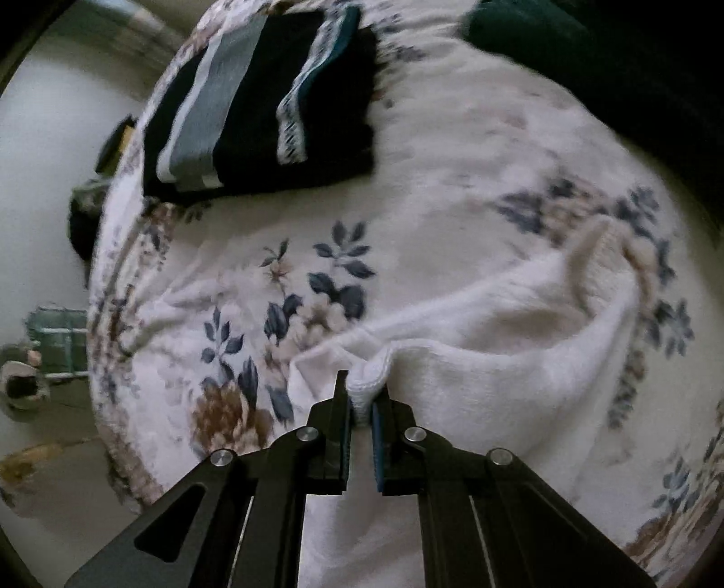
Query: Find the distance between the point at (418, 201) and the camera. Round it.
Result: Roughly 0.24 m
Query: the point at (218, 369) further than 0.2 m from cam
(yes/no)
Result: Yes
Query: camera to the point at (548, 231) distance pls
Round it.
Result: Roughly 0.19 m
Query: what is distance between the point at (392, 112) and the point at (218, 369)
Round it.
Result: Roughly 0.37 m
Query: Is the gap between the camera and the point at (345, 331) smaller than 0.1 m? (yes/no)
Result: No
